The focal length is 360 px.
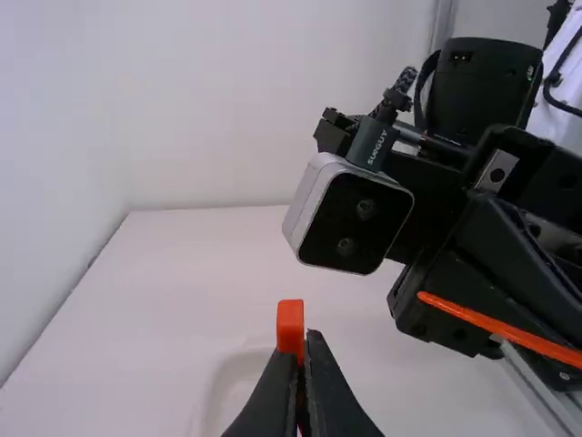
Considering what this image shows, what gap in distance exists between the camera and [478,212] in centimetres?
13.3

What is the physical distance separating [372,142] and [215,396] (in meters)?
0.387

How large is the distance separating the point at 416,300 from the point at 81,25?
0.922 m

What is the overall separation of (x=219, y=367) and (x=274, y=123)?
0.627m

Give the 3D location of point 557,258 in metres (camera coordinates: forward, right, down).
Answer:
(0.132, 0.097, 0.014)

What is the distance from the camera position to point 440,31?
80.2 cm

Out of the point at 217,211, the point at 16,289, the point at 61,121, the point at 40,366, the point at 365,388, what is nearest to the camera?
the point at 365,388

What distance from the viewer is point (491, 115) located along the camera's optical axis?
0.671ft

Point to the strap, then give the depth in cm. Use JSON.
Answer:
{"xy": [491, 320], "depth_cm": 11.5}

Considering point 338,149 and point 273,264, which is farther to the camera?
point 273,264

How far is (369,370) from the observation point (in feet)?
1.579

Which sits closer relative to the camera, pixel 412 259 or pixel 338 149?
pixel 338 149

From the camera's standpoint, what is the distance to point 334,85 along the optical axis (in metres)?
0.868

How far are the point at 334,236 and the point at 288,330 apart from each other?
0.066 m

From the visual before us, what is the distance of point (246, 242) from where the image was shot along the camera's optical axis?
31.20 inches

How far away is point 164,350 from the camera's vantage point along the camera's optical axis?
51.2cm

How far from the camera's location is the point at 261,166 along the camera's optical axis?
3.087 feet

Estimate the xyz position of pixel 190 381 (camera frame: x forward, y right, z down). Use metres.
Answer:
(0.462, -0.142, 0.209)
